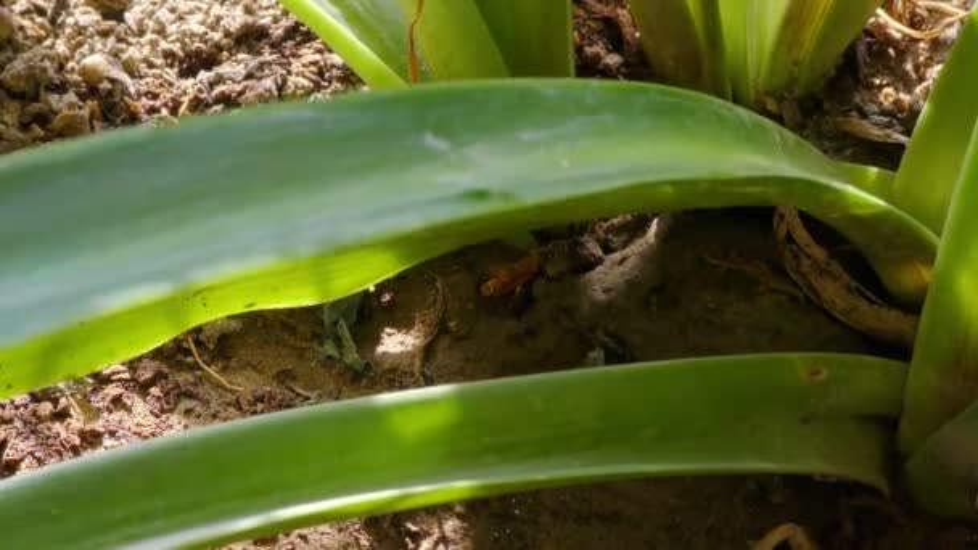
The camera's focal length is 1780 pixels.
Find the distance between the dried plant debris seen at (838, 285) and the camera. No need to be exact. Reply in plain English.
The distance between the lens and the dried plant debris seen at (838, 285) is 0.63 meters.
